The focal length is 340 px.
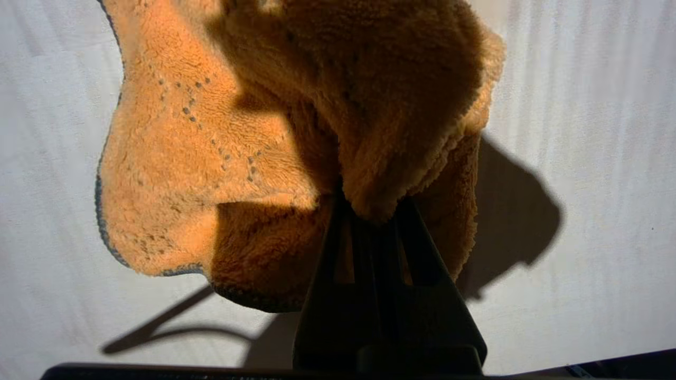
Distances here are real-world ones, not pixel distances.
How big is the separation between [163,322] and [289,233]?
0.101 m

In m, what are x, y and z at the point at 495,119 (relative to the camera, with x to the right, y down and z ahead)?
(0.068, -0.033, 0.149)

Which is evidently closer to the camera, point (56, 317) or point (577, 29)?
point (577, 29)

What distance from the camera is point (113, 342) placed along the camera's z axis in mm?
179

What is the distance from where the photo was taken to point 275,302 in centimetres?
12.9

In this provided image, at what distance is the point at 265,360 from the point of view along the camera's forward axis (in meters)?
0.189

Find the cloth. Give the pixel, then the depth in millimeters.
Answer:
[211,159], 125 millimeters

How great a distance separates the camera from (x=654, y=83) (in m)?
0.147

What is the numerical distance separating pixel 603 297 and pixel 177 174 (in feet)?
0.746

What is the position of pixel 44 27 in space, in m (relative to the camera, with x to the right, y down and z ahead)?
(-0.111, -0.063, 0.128)

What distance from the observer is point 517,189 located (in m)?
0.163

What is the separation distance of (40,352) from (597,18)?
306 millimetres

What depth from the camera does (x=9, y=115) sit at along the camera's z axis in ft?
0.451

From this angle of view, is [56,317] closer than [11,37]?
No

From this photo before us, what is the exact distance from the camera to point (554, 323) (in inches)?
7.77

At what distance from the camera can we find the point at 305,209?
129 millimetres

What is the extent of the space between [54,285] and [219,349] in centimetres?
8.6
